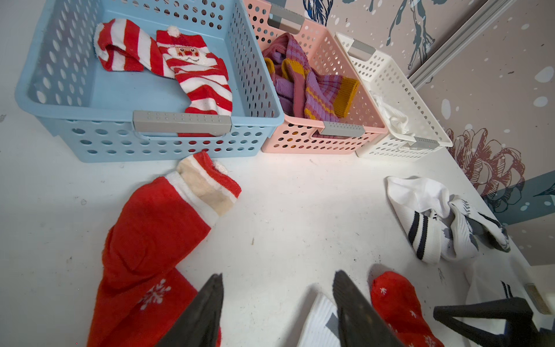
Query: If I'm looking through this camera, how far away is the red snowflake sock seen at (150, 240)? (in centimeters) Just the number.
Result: 17.8
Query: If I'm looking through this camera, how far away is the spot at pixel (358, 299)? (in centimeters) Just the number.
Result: 7.4
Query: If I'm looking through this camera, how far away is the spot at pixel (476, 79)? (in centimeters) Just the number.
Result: 60.0
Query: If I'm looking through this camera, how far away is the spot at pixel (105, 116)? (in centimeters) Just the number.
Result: 14.6
